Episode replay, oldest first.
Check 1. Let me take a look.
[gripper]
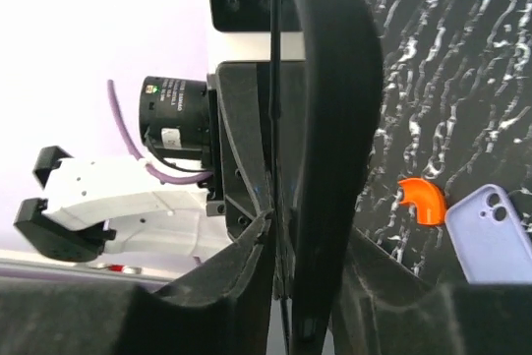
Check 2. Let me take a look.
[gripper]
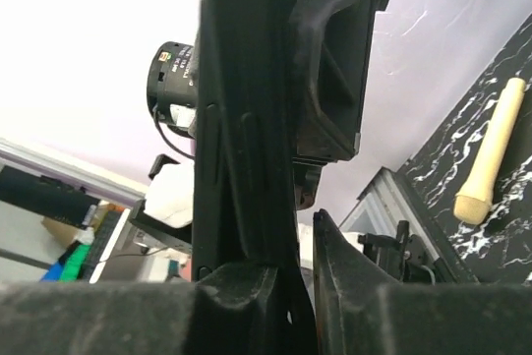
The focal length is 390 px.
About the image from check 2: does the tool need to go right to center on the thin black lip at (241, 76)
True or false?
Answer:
False.
